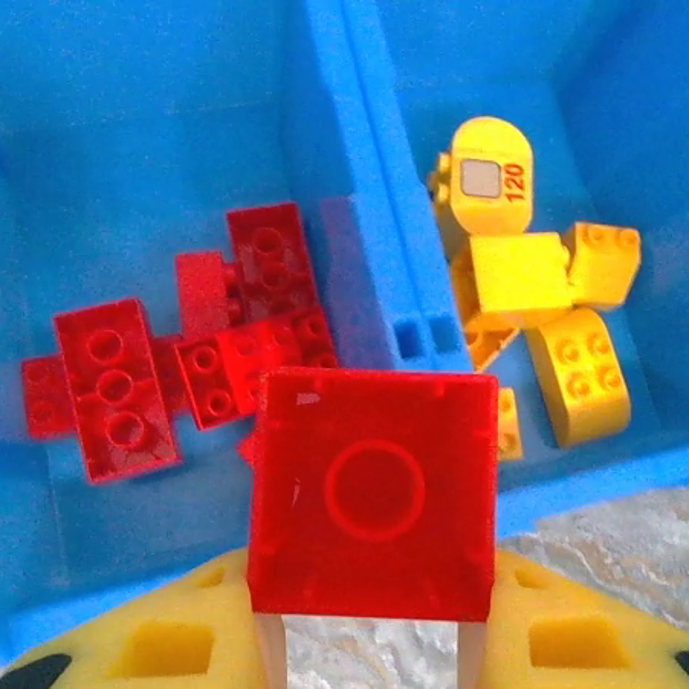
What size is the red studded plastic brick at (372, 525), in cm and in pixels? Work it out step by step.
Physical size ≈ 3.0 cm
Endpoints: (368, 616), (379, 374)
Size in pixels = √((379 − 368)² + (616 − 374)²) = 242 px
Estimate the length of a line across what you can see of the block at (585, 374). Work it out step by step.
Physical size ≈ 3.7 cm
Endpoints: (540, 388), (619, 364)
Size in pixels = √((619 − 540)² + (388 − 364)²) = 83 px
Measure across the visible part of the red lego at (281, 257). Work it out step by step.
Physical size ≈ 3.0 cm
Endpoints: (238, 266), (307, 252)
Size in pixels = √((307 − 238)² + (266 − 252)²) = 70 px
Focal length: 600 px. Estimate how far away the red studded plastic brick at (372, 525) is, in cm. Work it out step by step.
Depth = focal length × physical size ÷ size in pixels = 600 × 3.0 ÷ 242 = 7.4 cm
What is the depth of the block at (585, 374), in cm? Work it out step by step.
Depth = focal length × physical size ÷ size in pixels = 600 × 3.7 ÷ 83 = 26.7 cm
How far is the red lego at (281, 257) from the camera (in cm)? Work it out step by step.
Depth = focal length × physical size ÷ size in pixels = 600 × 3.0 ÷ 70 = 25.7 cm
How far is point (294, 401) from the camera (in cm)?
7.5
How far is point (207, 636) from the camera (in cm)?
6.9
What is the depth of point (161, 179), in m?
0.281
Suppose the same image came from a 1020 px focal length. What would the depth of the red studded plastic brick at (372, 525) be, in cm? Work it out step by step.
Depth = focal length × physical size ÷ size in pixels = 1020 × 3.0 ÷ 242 = 12.6 cm
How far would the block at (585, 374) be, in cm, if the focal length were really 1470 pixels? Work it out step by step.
Depth = focal length × physical size ÷ size in pixels = 1470 × 3.7 ÷ 83 = 65.5 cm
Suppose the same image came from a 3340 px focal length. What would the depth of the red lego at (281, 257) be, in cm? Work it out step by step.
Depth = focal length × physical size ÷ size in pixels = 3340 × 3.0 ÷ 70 = 143.1 cm
